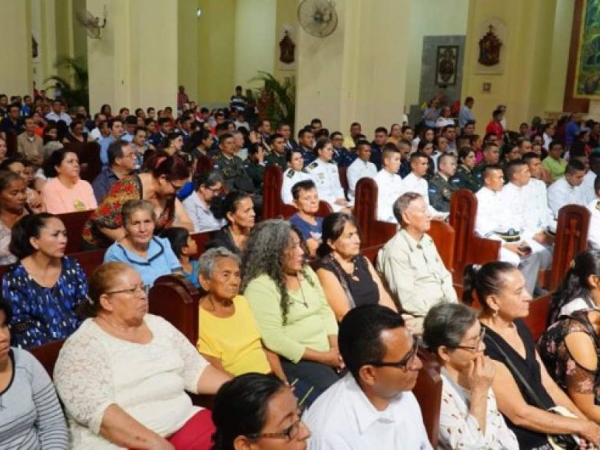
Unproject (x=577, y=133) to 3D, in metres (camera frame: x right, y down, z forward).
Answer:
(5.18, -1.72, 13.22)

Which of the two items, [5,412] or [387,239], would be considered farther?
[387,239]

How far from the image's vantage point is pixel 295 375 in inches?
131

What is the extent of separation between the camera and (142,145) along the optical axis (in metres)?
8.82

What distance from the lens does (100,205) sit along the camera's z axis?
4382 mm

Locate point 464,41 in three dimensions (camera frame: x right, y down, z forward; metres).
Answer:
(4.21, -4.69, 18.16)

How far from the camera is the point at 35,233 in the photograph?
3286 millimetres

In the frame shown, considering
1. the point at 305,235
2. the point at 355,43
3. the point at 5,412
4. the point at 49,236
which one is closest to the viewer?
the point at 5,412

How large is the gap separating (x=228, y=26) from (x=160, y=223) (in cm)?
1822

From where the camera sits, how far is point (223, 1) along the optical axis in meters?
21.4

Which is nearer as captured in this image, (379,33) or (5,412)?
(5,412)

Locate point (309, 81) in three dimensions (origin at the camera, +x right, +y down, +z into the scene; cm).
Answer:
(14, -212, 1057)

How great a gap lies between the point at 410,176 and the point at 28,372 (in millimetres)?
5536

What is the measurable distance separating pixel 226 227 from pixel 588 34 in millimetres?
12774

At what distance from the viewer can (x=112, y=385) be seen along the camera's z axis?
250cm

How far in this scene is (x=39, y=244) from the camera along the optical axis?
328cm

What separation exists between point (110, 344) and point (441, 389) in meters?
1.18

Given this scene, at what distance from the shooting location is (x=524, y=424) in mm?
2832

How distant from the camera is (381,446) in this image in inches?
86.9

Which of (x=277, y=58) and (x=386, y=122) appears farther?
(x=277, y=58)

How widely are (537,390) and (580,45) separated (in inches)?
536

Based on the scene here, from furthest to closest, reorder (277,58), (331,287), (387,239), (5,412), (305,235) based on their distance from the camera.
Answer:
(277,58), (387,239), (305,235), (331,287), (5,412)

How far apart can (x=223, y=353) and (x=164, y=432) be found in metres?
0.58
